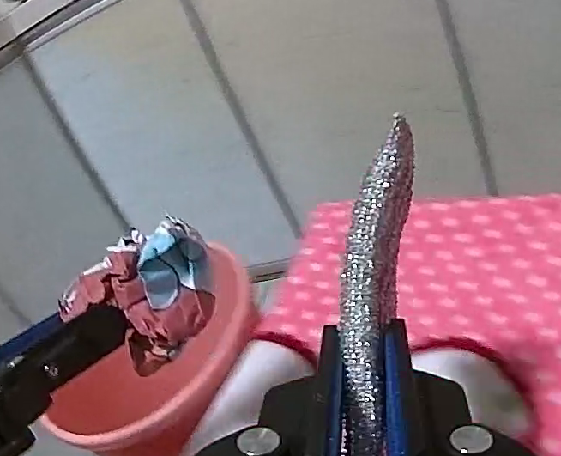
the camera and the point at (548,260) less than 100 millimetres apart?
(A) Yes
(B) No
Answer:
(B)
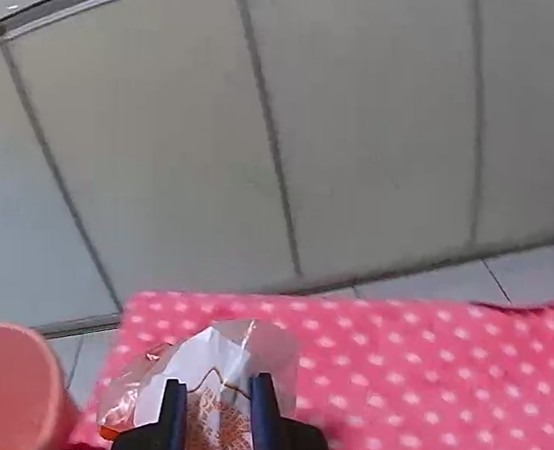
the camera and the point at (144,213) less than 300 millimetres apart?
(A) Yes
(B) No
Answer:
(B)
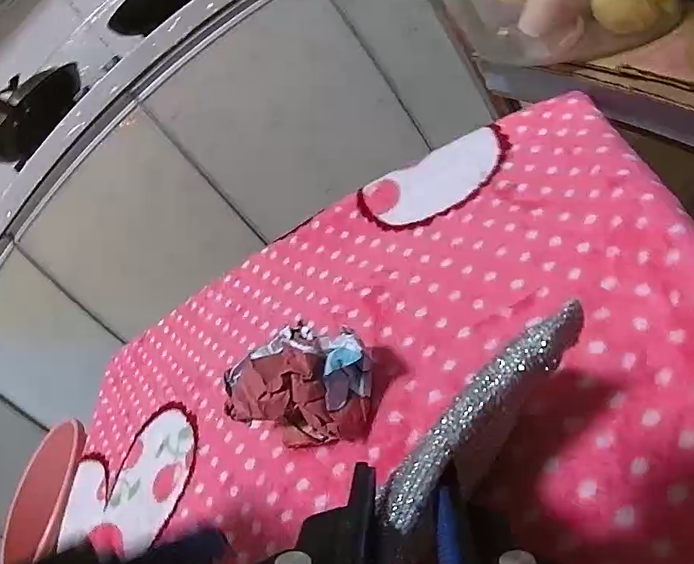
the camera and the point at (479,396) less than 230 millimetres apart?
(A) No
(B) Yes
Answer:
(B)
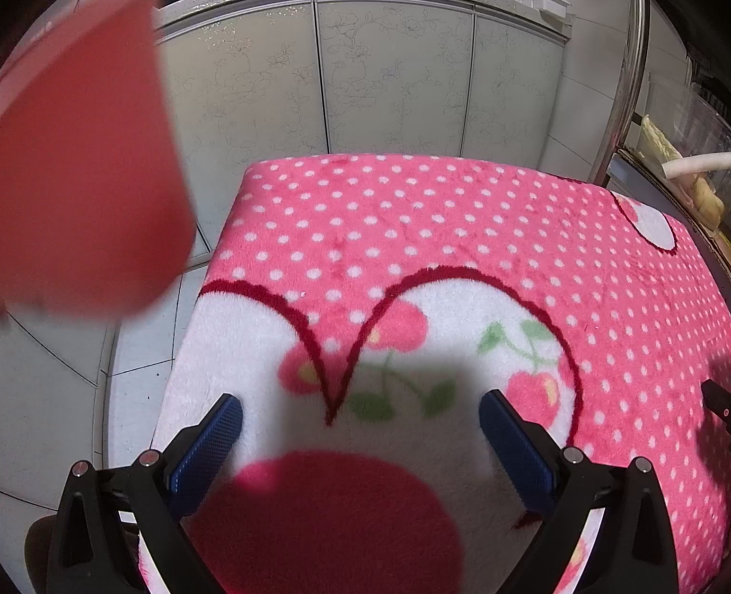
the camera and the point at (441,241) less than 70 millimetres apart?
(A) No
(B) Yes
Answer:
(A)
